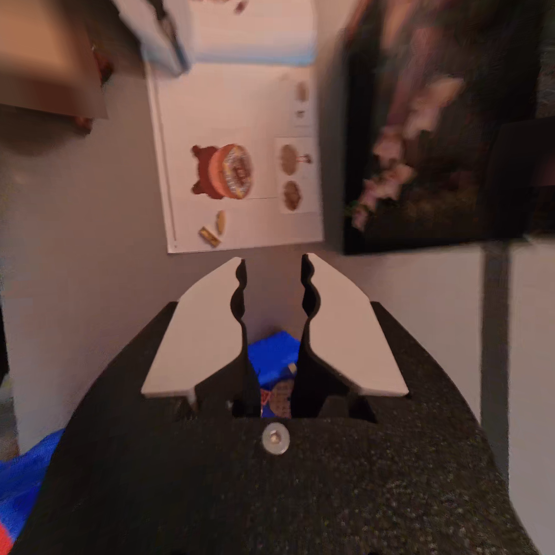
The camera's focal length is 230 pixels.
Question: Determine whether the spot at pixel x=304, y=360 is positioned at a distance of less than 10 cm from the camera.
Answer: Yes

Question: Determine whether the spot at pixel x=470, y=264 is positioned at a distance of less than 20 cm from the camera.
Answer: No

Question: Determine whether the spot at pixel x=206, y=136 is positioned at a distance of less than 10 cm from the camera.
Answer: No

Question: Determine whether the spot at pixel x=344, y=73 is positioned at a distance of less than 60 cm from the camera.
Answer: Yes

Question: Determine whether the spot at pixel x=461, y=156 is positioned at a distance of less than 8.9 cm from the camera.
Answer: No

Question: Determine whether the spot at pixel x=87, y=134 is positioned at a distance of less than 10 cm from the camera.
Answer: No

